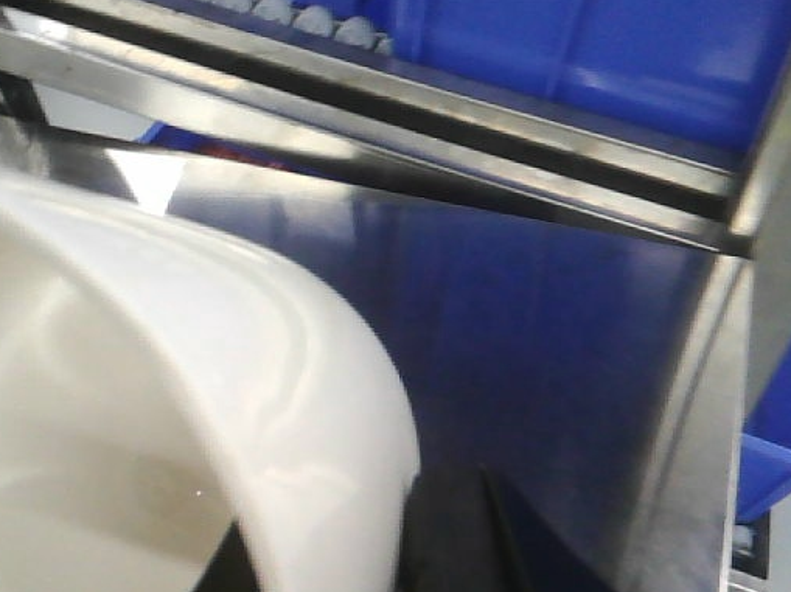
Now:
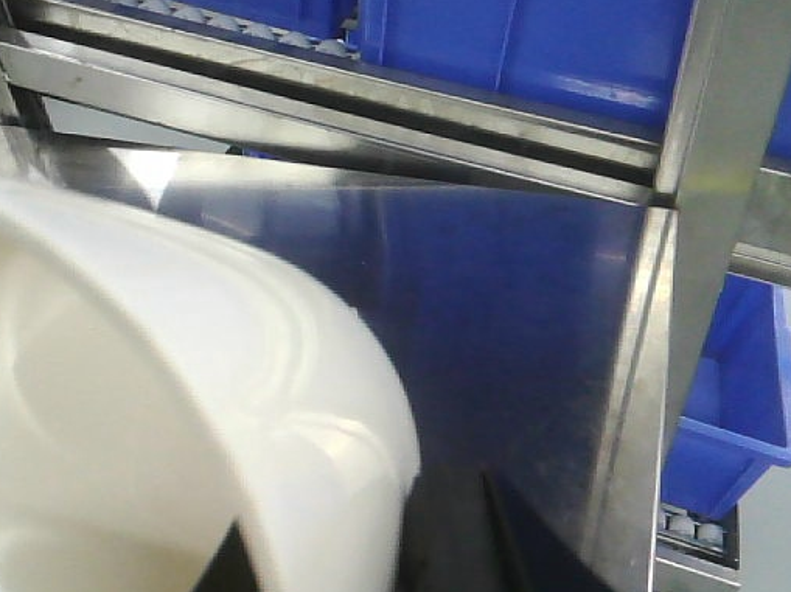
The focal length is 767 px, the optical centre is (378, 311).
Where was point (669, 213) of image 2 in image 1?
[744, 263]
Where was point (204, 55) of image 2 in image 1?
[211, 42]
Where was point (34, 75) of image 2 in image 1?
[19, 61]
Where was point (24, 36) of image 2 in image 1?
[6, 14]
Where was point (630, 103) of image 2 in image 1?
[707, 120]
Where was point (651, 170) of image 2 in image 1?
[727, 199]
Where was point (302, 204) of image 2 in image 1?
[320, 231]
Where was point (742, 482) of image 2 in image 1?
[777, 492]
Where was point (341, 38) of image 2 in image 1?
[369, 14]
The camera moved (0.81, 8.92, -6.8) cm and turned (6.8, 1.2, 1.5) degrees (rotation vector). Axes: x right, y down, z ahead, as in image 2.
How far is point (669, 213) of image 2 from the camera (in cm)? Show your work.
In image 1: (744, 263)
Lens distortion: small
Corrected for the turn = (744, 263) rotated by (-6.8, -1.2, -1.5) degrees = (724, 345)
Parallax in y = 345 − 213 = 132 px
Pixels from centre = 345 − 311 = 34 px
Depth = (focal length × move down − pixels from centre × move ahead) ÷ parallax = (767 × 8.92 − 34 × (-6.8)) ÷ 132 = (6841.64 − (-231.2)) ÷ 132 = 7072.84 ÷ 132 = 53.6 cm
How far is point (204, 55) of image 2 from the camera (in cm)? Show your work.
In image 1: (211, 42)
Lens distortion: small
Corrected for the turn = (211, 42) rotated by (-6.8, -1.2, -1.5) degrees = (194, 144)
Parallax in y = 144 − 55 = 89 px
Pixels from centre = 144 − 311 = -167 px
Depth = (focal length × move down − pixels from centre × move ahead) ÷ parallax = (767 × 8.92 − (-167) × (-6.8)) ÷ 89 = (6841.64 − 1135.6) ÷ 89 = 5706.04 ÷ 89 = 64.1 cm
